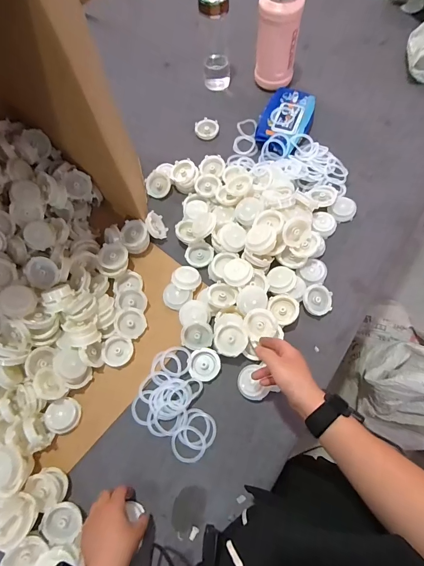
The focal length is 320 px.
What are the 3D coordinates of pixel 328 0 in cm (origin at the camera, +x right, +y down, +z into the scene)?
(44.0, -105.5, 124.4)

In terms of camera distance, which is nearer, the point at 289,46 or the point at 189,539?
the point at 189,539

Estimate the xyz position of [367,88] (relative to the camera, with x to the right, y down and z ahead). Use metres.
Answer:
(0.435, -0.542, 0.914)

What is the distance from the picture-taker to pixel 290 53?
31.78 inches

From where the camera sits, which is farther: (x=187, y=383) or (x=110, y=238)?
(x=110, y=238)

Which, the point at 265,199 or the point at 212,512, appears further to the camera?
the point at 265,199

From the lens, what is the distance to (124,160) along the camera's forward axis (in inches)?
22.27

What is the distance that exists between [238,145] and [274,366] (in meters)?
0.591

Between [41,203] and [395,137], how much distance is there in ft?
2.683

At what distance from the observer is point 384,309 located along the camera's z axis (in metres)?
1.219

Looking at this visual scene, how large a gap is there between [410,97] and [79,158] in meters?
0.834

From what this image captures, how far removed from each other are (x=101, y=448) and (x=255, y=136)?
756 mm

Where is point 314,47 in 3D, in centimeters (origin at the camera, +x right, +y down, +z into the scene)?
(41.9, -95.3, 134.3)

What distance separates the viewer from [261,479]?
502mm

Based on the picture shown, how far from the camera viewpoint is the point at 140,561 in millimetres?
464

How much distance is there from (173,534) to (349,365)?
66.1 cm

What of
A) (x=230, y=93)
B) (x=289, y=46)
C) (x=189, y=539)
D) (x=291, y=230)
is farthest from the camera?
(x=230, y=93)

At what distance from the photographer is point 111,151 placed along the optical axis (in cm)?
52.2

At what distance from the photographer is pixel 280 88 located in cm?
86.0

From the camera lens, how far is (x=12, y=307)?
55.3cm

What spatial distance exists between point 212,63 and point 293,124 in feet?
0.918

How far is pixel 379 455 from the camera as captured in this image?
33.5 cm

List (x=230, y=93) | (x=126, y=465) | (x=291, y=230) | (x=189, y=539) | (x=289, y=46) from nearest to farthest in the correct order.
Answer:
1. (x=189, y=539)
2. (x=126, y=465)
3. (x=291, y=230)
4. (x=289, y=46)
5. (x=230, y=93)
